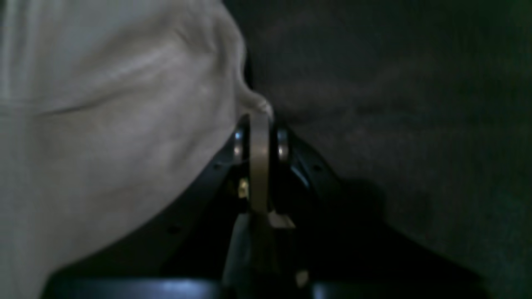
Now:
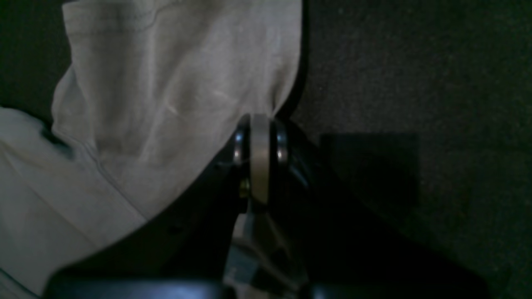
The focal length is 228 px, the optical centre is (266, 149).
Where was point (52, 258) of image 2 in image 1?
out of view
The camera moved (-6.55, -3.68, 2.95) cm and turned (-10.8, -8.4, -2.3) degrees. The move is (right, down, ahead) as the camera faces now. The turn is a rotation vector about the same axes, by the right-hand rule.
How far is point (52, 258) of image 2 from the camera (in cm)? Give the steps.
In image 1: out of view, so can't triangulate
Depth by eye ≈ 17.7 cm
